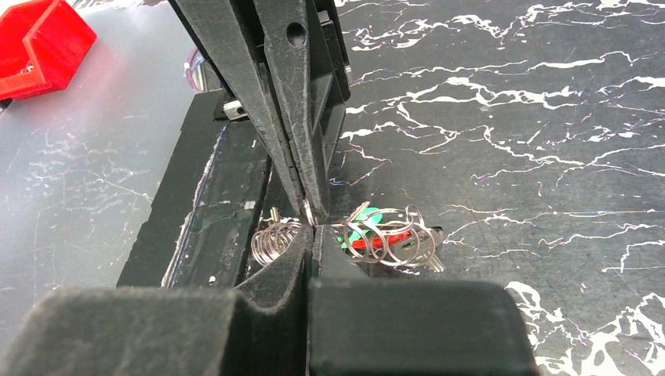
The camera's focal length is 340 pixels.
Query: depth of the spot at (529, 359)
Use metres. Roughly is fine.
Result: 0.03 metres
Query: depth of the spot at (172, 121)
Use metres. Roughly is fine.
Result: 0.42 metres
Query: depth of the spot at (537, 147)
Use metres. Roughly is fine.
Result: 0.28 metres
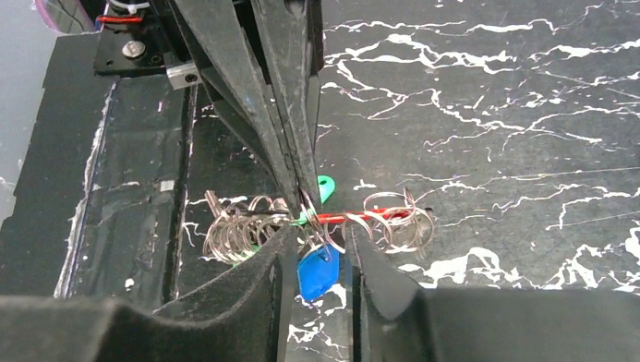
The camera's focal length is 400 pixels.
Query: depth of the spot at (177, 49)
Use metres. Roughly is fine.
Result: 0.35 metres
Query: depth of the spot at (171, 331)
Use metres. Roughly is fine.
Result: 0.04 metres
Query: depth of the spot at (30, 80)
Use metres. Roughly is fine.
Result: 0.36 metres
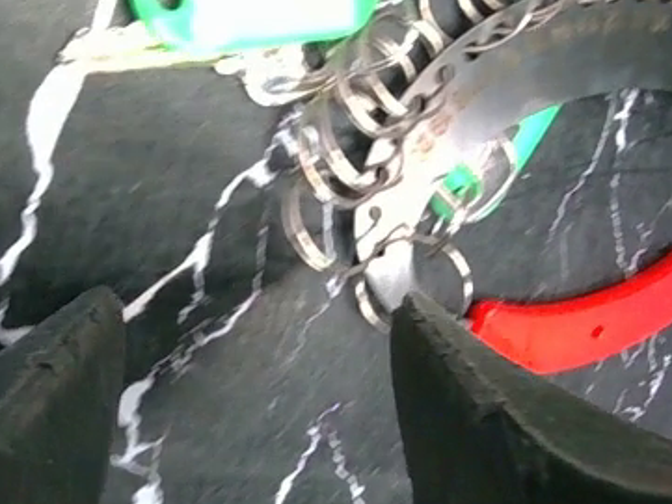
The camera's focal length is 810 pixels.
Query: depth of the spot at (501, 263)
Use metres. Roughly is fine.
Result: 0.19 metres
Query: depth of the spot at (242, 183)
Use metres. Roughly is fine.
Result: 0.15 metres
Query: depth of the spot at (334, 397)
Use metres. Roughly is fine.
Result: 0.18 metres
